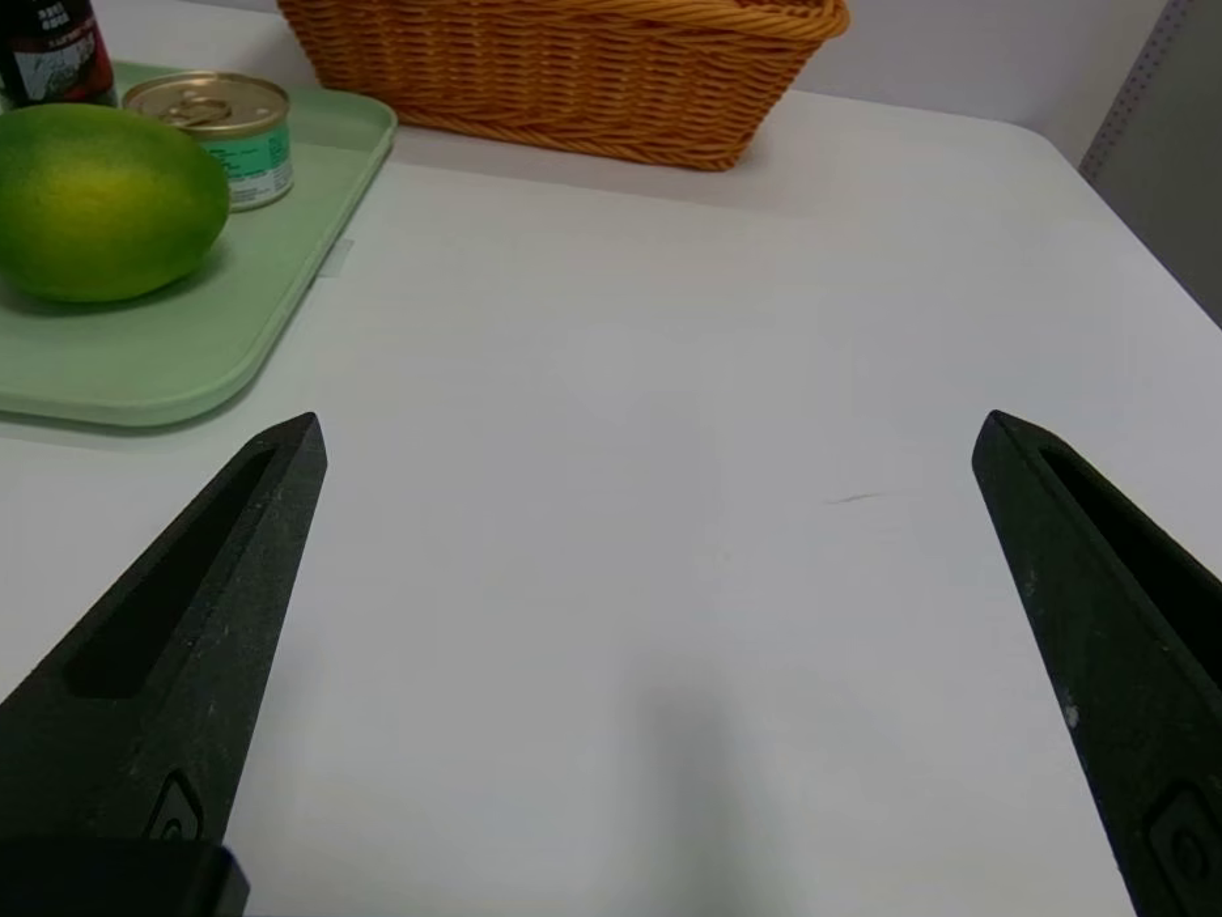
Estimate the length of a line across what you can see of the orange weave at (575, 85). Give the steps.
Actual size ~ 23.9 cm
Opposite edges: (323, 85), (789, 85)
Size in pixels = 789 - 323 = 466 px
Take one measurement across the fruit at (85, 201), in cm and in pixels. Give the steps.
Actual size ~ 6.3 cm
Opposite edges: (65, 299), (105, 107)
Size in pixels = sqrt((105 - 65)**2 + (299 - 107)**2) = 196 px
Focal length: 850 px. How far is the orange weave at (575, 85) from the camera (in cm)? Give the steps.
Depth = focal length * actual size / size in pixels = 850 * 23.9 / 466 = 43.6 cm
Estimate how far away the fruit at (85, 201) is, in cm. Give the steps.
Depth = focal length * actual size / size in pixels = 850 * 6.3 / 196 = 27.3 cm
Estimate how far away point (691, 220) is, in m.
0.405
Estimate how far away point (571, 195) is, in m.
0.409
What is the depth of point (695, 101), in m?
0.416
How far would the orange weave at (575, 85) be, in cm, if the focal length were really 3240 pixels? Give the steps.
Depth = focal length * actual size / size in pixels = 3240 * 23.9 / 466 = 166.2 cm
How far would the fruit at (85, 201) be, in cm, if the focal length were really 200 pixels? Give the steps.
Depth = focal length * actual size / size in pixels = 200 * 6.3 / 196 = 6.4 cm
